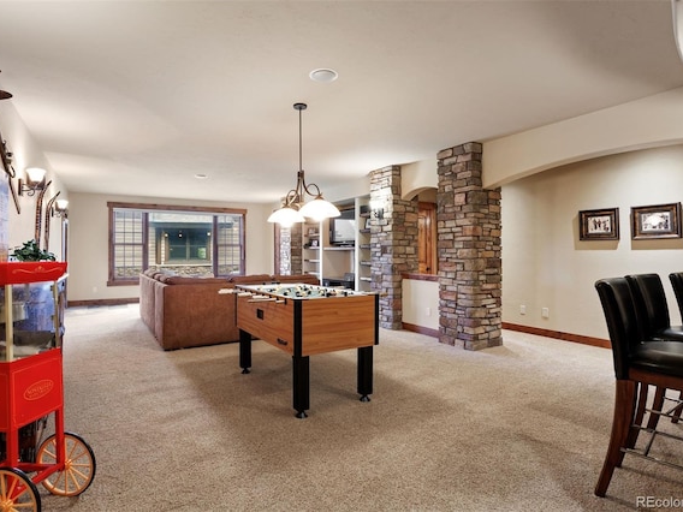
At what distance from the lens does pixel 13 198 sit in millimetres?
3438

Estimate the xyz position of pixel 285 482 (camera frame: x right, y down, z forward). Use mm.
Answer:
(-279, 1127, 2004)

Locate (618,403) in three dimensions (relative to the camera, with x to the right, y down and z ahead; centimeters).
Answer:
(131, 70, 195)

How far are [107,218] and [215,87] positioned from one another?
7.04 metres

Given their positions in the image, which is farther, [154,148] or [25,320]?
[154,148]

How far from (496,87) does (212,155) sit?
12.2ft

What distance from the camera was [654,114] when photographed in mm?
3476

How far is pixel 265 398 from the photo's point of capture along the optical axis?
3.14 m

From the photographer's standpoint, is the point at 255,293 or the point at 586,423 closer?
the point at 586,423

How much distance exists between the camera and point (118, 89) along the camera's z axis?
3210 mm

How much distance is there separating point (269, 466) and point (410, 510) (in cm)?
77

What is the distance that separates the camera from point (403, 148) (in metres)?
5.08

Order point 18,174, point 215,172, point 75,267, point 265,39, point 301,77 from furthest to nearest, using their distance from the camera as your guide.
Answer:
point 75,267
point 215,172
point 18,174
point 301,77
point 265,39

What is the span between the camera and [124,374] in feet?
12.3

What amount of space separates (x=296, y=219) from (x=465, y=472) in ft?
7.91

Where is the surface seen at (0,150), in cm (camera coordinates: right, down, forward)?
(-259, -80, 299)

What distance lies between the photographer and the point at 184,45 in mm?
2541

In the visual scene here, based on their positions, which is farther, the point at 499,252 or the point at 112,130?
the point at 499,252

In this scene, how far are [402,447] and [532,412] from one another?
1133 mm

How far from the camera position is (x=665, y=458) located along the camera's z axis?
2256 mm

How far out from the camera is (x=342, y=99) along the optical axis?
348cm

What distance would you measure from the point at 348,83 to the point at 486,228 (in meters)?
2.67

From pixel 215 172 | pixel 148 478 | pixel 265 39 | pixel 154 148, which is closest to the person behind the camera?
pixel 148 478
